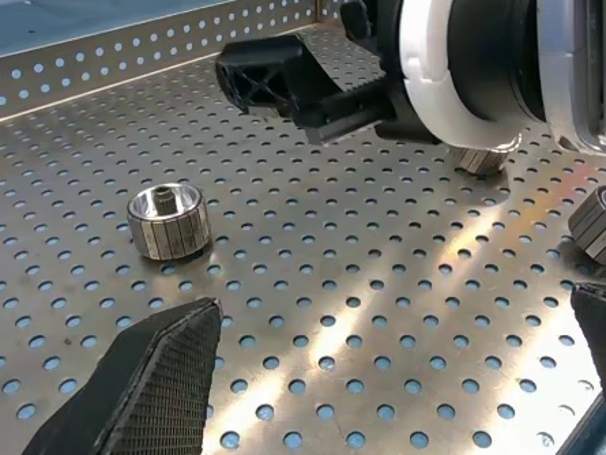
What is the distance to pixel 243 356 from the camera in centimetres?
22.1

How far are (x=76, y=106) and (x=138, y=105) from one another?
4.5cm

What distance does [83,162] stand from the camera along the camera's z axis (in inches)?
13.59

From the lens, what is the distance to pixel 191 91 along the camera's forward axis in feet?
1.376

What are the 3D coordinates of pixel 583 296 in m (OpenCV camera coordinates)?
(0.053, 0.013, 0.098)

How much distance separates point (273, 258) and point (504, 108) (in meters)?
0.147

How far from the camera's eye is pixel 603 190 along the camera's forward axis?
0.253 m

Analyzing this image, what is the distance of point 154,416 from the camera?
7.4cm

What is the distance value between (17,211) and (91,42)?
0.173 meters

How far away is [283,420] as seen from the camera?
0.649ft

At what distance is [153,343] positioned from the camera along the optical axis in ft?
0.264

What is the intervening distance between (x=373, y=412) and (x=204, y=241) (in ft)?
0.403

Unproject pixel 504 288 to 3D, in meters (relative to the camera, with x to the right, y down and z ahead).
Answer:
(0.092, 0.028, 0.240)

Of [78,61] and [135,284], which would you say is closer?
[135,284]

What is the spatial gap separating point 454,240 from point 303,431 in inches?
4.97

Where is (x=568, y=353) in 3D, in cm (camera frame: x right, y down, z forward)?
(10.9, 5.2, 21.2)

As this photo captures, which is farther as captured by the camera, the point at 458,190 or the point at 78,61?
the point at 78,61

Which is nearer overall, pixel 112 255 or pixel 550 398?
pixel 550 398

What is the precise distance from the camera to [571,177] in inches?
12.17

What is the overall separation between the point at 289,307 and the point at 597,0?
0.561 ft

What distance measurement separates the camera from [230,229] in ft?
0.940

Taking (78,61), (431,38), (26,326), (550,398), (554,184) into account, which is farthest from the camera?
(78,61)

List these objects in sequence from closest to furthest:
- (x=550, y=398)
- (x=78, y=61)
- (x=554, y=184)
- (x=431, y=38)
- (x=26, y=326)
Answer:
1. (x=431, y=38)
2. (x=550, y=398)
3. (x=26, y=326)
4. (x=554, y=184)
5. (x=78, y=61)
